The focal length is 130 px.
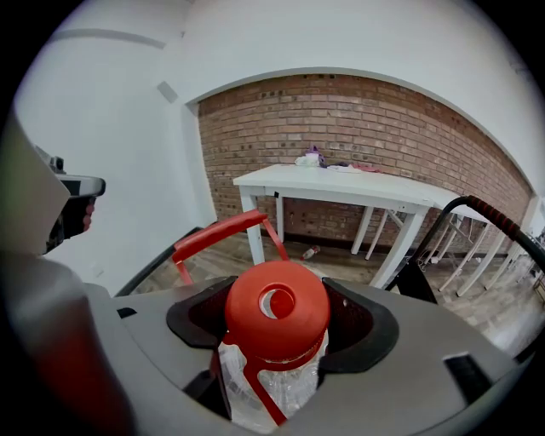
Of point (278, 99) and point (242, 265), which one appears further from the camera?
point (242, 265)

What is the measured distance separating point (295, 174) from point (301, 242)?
2.812 ft

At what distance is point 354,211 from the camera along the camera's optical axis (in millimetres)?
987

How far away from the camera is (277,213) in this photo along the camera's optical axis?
114.0 cm

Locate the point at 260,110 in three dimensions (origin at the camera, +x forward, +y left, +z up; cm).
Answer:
(82.7, 13.9, 83.8)

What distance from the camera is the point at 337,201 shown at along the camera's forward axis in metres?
0.444

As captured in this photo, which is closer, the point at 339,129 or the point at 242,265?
the point at 339,129

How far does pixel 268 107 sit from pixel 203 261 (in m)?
1.422

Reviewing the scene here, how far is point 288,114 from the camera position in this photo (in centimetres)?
79.5

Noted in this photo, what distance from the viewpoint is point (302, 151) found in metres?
0.896

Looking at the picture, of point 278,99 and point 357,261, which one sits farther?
point 357,261

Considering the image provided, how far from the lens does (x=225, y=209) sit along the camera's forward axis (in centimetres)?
141.9

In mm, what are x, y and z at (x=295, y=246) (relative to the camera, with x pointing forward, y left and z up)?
(1243, -167, -281)

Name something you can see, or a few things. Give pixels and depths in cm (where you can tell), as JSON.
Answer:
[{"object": "red cap", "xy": [277, 308]}, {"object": "small bottle", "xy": [312, 253], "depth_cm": 109.5}, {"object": "red handle", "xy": [220, 235]}]

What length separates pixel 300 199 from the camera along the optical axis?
109.0cm

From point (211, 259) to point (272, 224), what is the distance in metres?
0.686

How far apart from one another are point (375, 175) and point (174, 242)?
1.813 metres

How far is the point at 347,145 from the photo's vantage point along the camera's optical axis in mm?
782
